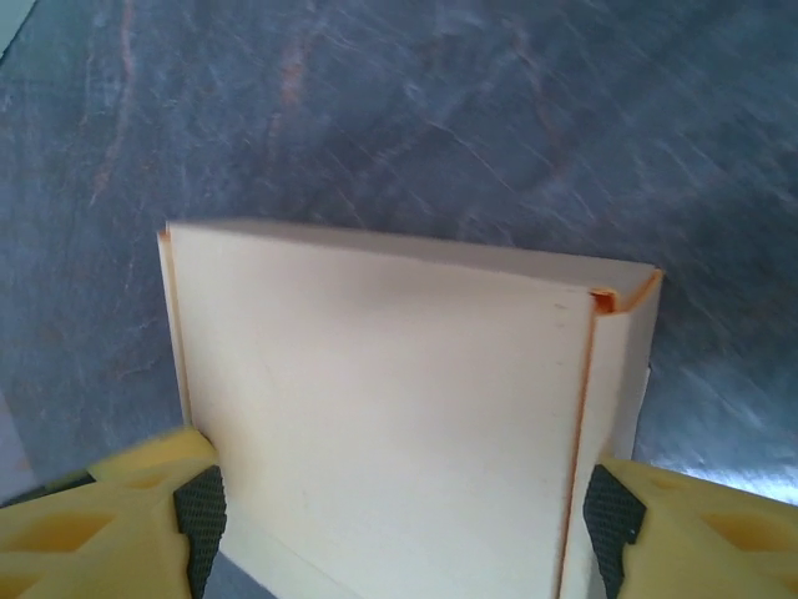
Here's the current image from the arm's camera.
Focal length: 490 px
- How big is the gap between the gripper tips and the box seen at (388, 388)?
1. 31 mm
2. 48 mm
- 1
